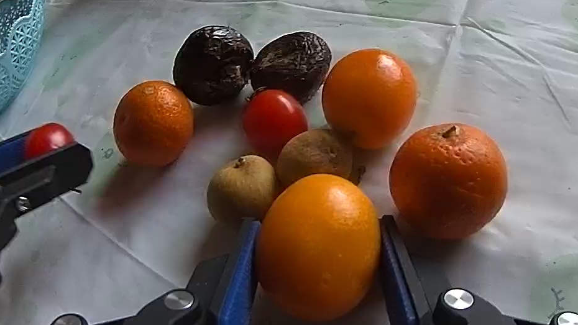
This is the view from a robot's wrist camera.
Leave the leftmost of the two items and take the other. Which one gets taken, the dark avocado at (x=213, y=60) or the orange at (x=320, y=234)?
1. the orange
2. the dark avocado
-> 1
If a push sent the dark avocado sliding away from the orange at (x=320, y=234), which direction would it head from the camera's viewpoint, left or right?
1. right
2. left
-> 2
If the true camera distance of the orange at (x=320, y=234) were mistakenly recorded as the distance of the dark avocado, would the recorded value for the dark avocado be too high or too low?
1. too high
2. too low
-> 2
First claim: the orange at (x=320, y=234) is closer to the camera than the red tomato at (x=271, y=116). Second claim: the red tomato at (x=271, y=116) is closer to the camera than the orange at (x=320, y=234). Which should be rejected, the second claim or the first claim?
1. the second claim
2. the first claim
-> 1
